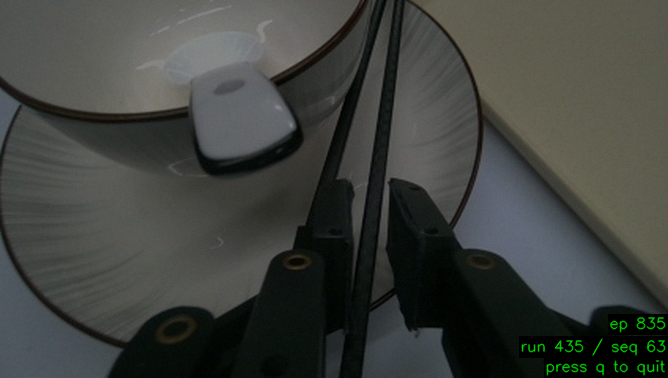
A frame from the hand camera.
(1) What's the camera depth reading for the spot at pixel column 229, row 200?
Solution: 14.3 centimetres
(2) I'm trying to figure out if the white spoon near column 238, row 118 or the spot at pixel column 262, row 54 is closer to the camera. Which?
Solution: The white spoon near column 238, row 118
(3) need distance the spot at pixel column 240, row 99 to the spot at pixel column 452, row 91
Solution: 10.4 centimetres
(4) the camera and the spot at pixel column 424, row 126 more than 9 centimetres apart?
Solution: Yes
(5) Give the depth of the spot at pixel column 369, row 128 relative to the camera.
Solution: 15.5 centimetres
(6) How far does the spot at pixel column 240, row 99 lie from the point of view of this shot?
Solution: 6.1 centimetres
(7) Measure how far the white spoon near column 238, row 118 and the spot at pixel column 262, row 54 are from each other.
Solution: 10.6 centimetres
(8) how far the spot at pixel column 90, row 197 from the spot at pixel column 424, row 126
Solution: 14.2 centimetres
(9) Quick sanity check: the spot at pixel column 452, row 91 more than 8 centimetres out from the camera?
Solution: Yes
